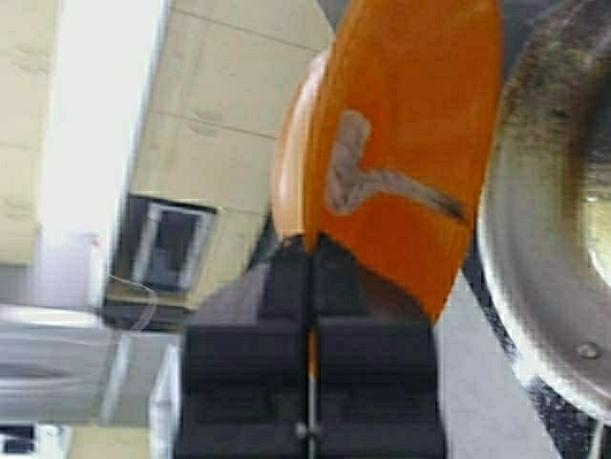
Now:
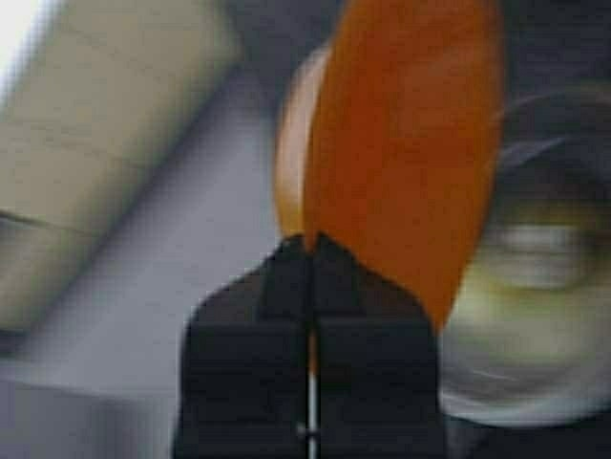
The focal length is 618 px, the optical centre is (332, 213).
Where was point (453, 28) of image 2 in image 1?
out of view
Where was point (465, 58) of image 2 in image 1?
out of view
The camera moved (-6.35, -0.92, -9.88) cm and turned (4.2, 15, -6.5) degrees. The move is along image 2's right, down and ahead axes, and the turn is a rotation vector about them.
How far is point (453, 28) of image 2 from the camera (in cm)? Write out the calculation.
In image 1: out of view, so can't triangulate
Depth by eye ≈ 22.0 cm
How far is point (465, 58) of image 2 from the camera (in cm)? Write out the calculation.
In image 1: out of view, so can't triangulate
Depth by eye ≈ 23.4 cm
